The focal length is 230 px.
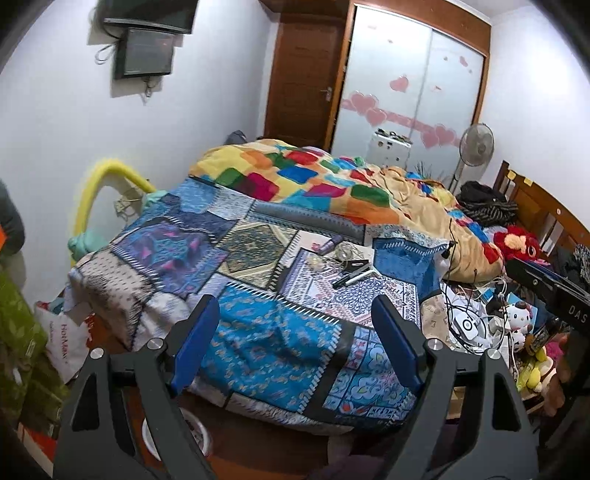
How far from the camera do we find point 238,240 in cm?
57.4

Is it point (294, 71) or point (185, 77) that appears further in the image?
point (294, 71)

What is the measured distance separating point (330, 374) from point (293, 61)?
3072mm

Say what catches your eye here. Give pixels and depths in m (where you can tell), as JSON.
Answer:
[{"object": "colourful checked duvet", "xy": [332, 185]}, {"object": "fan", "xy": [477, 142], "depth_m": 1.308}, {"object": "patchwork bedspread", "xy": [257, 343], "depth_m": 0.367}, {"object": "white shopping bag", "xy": [68, 339]}, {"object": "purple wrapper", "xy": [328, 244], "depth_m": 0.567}]

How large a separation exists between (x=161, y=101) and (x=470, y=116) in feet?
9.091

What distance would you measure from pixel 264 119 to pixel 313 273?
2.816m

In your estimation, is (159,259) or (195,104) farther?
(195,104)

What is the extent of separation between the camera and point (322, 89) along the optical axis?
7.727ft

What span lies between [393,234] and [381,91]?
184.4 centimetres

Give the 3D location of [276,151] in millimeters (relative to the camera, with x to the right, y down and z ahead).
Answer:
(-95, -426, 1062)

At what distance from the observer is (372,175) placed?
1.213 metres

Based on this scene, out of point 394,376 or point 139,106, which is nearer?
point 394,376

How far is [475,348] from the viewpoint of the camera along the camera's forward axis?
422 mm

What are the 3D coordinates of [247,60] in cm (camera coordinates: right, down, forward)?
(-51.3, -190.9, 184.7)

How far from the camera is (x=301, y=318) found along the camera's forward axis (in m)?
0.408

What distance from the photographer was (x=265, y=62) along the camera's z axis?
7.329ft

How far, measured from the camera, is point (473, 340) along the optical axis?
454mm

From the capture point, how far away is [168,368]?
6.2 cm
